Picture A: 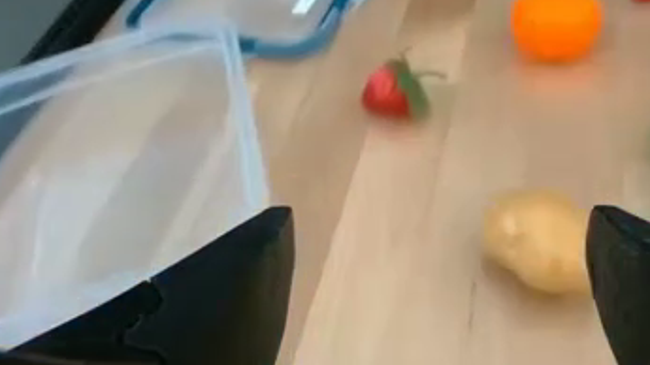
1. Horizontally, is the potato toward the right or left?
Right.
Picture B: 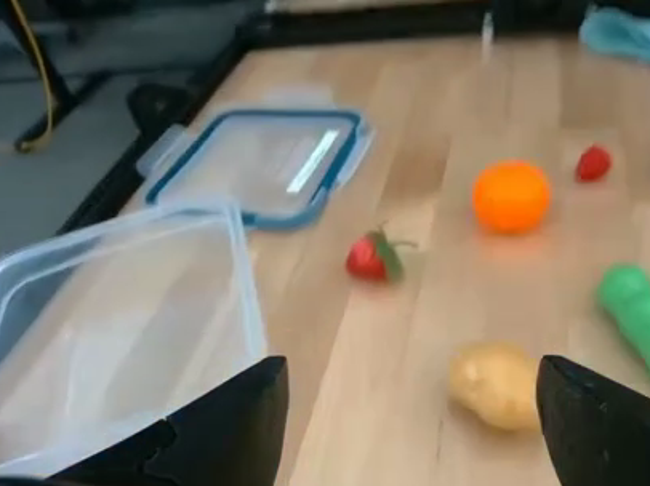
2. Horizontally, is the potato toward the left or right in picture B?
Right.
